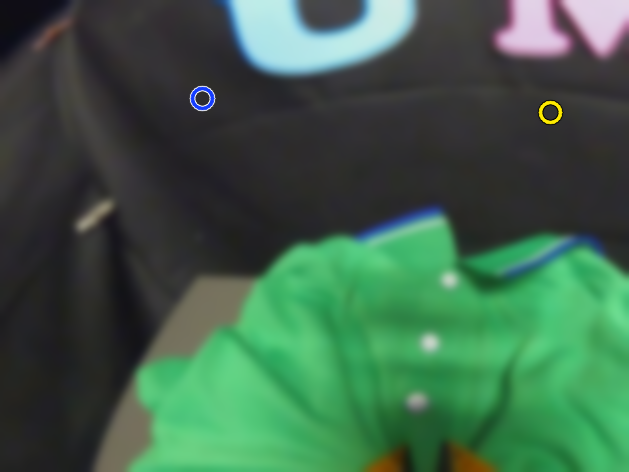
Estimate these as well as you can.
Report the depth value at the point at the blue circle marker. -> 25.2 in
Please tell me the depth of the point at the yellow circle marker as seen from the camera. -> 17.9 in
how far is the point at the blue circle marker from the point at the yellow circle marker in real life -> 24.3 in
